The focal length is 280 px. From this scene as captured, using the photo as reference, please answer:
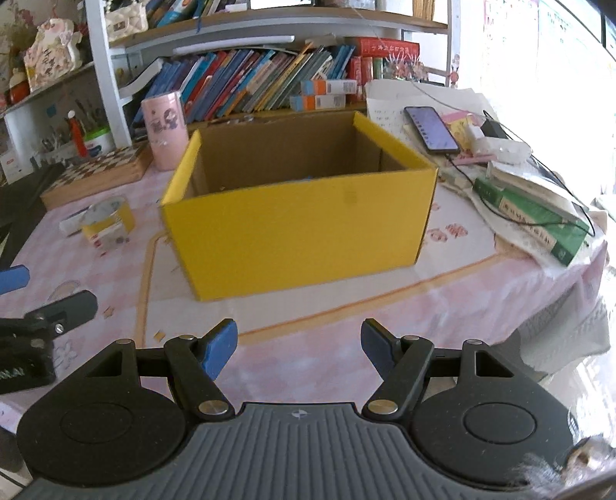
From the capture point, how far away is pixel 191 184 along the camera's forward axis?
1.013 ft

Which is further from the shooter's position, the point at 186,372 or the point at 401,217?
the point at 401,217

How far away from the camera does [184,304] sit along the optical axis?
284 mm

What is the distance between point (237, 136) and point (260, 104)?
414 mm

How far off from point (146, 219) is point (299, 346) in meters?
0.33

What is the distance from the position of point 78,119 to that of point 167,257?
0.76 m

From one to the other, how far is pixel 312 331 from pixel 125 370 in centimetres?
20.4

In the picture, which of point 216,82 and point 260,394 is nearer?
point 260,394

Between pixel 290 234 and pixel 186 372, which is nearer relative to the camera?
pixel 186 372

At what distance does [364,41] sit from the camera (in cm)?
65.8

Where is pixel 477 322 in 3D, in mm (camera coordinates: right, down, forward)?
(225, 84, 302)

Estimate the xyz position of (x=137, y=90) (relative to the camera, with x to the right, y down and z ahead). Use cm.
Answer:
(-40.5, -41.7, 56.1)

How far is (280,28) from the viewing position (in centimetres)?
64.9

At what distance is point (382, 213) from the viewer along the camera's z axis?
248 mm

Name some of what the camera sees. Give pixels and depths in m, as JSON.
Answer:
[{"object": "counter", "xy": [385, 308], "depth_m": 0.268}]

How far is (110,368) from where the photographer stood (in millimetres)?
67

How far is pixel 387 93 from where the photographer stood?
0.59 metres

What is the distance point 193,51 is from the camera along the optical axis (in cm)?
54.7
